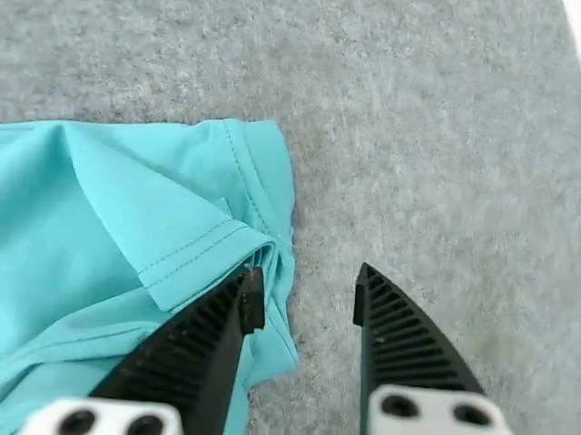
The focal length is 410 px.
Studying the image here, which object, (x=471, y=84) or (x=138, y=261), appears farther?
(x=471, y=84)

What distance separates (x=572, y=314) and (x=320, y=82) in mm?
261

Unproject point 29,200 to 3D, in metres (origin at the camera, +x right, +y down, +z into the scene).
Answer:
(-0.109, -0.005, 0.182)

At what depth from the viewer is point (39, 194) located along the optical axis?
0.184 metres

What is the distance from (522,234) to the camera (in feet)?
1.030

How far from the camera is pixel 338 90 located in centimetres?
27.5

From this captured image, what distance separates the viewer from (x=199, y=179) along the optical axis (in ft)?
0.694

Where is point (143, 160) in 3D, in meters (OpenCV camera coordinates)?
(-0.067, -0.025, 0.204)

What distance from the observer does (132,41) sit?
22.4cm

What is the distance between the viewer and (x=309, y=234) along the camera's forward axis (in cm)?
24.2

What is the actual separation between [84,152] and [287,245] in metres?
0.108

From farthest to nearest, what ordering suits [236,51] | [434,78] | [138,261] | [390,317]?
[434,78]
[236,51]
[138,261]
[390,317]

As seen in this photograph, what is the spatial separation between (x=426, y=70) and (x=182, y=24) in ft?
0.598

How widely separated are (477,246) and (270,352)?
175 millimetres

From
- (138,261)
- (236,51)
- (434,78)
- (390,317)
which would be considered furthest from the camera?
(434,78)

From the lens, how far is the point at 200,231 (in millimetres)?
195

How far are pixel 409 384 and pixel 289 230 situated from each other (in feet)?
0.491

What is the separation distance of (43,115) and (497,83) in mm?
333

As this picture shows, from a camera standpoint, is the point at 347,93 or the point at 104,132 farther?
the point at 347,93

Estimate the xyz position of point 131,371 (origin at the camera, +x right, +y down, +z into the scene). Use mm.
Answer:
(-31, 33, 86)

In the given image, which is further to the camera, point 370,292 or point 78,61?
point 78,61

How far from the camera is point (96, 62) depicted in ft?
0.700

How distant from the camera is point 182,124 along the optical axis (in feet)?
0.705
